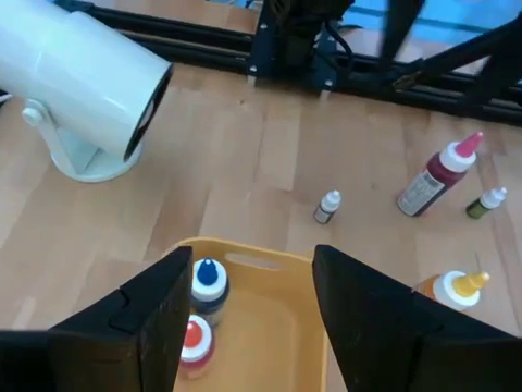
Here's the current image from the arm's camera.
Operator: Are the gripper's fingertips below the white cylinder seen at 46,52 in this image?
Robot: yes
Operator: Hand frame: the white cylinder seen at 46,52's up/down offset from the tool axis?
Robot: up: 2.8 inches
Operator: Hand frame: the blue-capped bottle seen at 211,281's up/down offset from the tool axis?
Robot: down: 3.2 inches
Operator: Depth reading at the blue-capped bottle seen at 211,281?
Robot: approximately 9.7 inches
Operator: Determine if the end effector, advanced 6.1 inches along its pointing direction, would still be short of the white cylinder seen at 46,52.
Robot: yes
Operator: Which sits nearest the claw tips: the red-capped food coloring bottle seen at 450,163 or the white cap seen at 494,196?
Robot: the red-capped food coloring bottle
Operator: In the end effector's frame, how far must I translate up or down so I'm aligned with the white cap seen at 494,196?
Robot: down: 2.8 inches
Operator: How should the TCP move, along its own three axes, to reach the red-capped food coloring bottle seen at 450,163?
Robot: right: 8.0 inches; down: 1.0 inches; forward: 9.0 inches
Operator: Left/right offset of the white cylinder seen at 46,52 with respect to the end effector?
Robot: left: 6.2 inches
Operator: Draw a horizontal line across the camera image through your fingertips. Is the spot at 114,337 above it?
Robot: no
